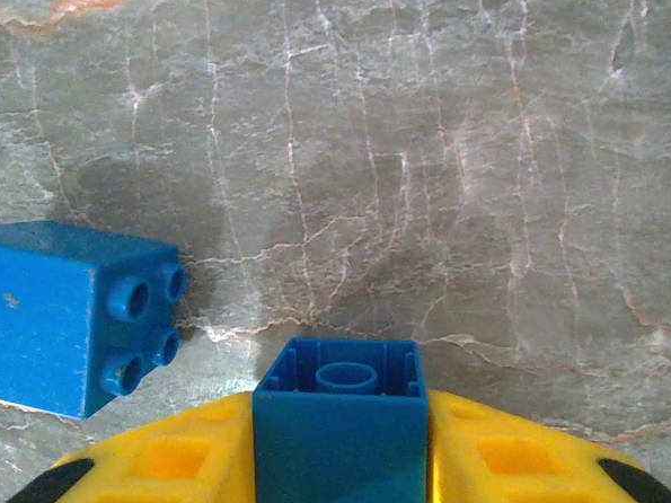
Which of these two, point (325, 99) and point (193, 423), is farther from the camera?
point (325, 99)

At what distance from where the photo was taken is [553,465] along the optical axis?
0.066 metres

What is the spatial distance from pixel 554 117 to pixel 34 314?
0.115 meters

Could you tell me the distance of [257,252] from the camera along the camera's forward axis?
109mm

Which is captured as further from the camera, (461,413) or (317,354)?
(317,354)

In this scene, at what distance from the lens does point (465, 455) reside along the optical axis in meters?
0.065

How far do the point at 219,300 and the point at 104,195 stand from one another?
40 mm

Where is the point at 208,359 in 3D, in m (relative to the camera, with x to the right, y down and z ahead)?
(-0.033, 0.028, 0.115)

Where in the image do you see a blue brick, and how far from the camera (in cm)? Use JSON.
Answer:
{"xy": [338, 420], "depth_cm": 7.9}

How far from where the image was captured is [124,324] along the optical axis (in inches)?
3.64

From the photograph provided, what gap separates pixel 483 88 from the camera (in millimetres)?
96

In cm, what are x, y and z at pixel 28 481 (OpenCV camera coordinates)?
(-8.8, 6.6, 12.8)

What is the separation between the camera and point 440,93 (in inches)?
3.85

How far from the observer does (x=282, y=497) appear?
8.1cm

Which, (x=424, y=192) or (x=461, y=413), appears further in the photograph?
(x=424, y=192)

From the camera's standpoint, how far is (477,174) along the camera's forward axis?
0.099 metres

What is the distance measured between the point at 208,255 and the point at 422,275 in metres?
0.053

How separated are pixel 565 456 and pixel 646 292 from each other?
53mm

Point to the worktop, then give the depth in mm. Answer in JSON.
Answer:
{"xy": [485, 149], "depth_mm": 98}
